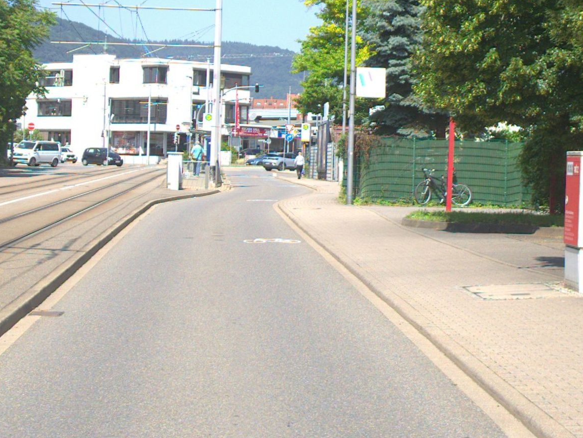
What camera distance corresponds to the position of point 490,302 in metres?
17.1

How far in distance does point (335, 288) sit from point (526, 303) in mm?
2957

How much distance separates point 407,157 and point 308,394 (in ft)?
120

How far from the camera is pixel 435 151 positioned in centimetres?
4723

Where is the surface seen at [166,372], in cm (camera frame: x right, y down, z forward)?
(-87, 106, 1200)

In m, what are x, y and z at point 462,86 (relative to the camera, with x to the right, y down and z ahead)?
(2.95, -2.28, 29.76)

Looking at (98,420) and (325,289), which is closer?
(98,420)

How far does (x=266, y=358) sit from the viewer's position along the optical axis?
42.4ft

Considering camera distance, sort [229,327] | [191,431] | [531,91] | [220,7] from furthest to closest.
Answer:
[220,7], [531,91], [229,327], [191,431]

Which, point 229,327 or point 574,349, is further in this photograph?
point 229,327

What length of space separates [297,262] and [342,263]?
27.5 inches

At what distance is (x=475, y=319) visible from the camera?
51.2 feet

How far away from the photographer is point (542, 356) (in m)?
12.9

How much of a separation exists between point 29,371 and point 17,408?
5.35 ft

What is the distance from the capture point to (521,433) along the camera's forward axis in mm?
9727

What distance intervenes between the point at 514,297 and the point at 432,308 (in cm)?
113

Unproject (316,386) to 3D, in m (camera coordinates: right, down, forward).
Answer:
(0.17, 1.10, 11.42)

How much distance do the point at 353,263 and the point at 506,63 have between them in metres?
7.20

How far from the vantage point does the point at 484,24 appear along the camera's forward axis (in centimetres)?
2935

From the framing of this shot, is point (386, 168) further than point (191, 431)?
Yes

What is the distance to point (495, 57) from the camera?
29.6 meters

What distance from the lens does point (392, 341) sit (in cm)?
1414

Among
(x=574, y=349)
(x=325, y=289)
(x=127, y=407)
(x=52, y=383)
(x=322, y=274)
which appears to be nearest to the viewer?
(x=127, y=407)
